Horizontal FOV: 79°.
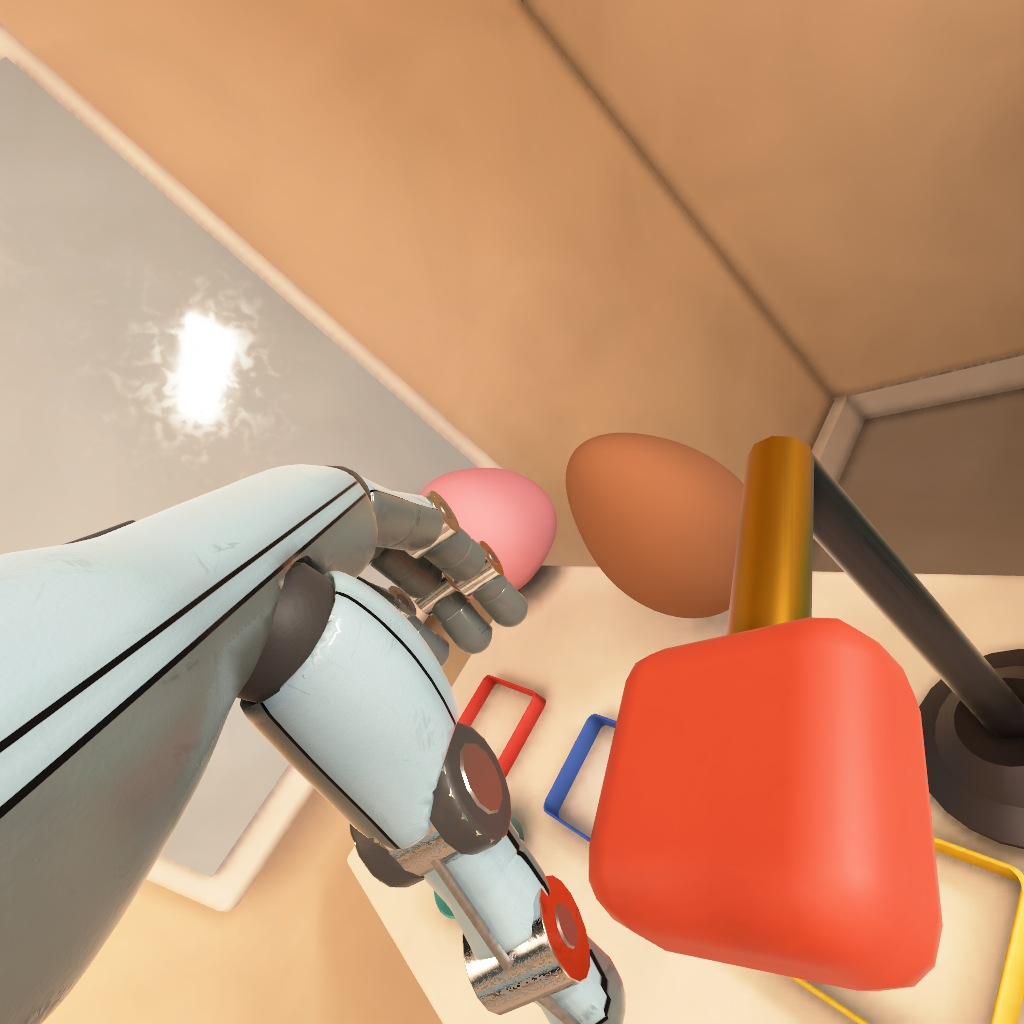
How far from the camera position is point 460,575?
0.225m

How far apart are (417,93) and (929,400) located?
1490 mm

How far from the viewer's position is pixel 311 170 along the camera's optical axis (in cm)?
114.1

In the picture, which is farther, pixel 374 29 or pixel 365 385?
pixel 374 29

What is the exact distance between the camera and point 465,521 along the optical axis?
865 mm

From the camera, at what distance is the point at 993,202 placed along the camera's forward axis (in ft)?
4.049

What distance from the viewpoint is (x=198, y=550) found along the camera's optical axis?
87 mm

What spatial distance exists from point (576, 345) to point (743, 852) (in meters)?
1.347

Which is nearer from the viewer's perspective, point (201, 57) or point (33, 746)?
point (33, 746)

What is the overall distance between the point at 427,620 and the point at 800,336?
1318 millimetres

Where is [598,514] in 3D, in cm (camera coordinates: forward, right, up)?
(52.6, 7.3, -0.2)

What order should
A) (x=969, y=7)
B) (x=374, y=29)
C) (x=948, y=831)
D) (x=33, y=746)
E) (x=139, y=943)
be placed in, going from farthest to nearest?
1. (x=374, y=29)
2. (x=969, y=7)
3. (x=139, y=943)
4. (x=948, y=831)
5. (x=33, y=746)

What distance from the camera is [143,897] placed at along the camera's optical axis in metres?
0.945

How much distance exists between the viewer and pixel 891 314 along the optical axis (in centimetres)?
154.3

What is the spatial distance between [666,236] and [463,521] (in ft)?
3.607

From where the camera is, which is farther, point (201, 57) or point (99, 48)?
point (201, 57)

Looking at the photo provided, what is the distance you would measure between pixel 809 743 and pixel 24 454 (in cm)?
99.5

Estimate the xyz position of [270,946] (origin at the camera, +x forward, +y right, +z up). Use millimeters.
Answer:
(1026, -400, -719)

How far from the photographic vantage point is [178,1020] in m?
0.957

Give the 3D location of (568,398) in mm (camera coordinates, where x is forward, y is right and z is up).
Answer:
(1390, 127, 254)

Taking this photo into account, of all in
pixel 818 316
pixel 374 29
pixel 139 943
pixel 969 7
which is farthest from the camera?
pixel 818 316

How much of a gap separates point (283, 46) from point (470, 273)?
0.509 m

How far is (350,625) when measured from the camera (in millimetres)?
104
